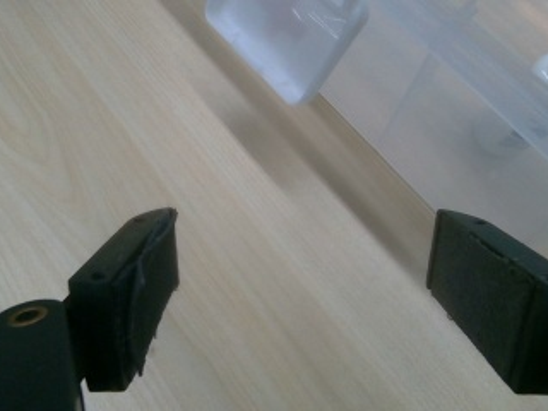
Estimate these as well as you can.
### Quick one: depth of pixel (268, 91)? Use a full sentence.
Pixel (268, 91) appears at a camera distance of 22.3 cm.

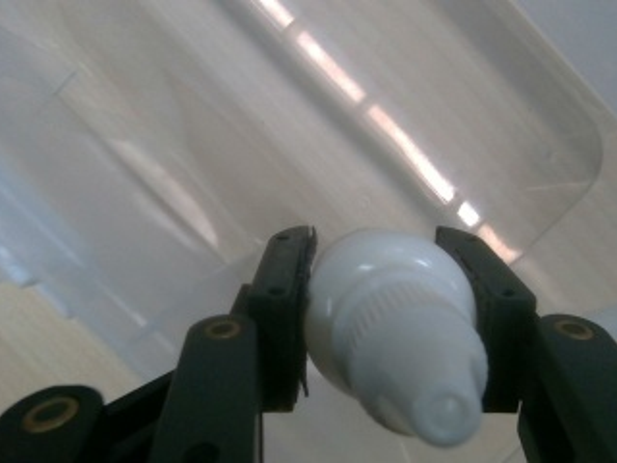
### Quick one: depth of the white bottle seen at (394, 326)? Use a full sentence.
The white bottle seen at (394, 326) appears at a camera distance of 6.3 cm.

